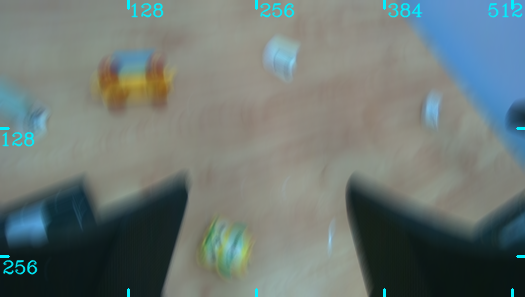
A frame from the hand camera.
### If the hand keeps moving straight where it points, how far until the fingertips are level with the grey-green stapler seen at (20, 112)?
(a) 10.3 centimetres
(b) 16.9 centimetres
b

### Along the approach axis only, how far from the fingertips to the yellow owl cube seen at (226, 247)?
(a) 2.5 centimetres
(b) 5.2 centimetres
b

